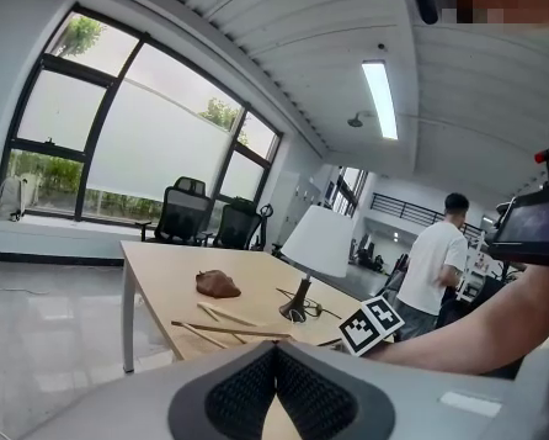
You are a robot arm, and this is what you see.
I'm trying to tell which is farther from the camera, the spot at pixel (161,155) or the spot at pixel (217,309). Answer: spot at pixel (161,155)
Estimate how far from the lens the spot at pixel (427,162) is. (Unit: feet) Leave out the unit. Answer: 9
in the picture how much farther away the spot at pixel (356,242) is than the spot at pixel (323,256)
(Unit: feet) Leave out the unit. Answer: 12
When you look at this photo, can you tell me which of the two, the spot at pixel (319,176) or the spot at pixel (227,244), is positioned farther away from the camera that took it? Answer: spot at pixel (319,176)
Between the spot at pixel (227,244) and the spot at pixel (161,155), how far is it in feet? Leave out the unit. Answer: 5
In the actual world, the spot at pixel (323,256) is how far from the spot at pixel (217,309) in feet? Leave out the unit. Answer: 1
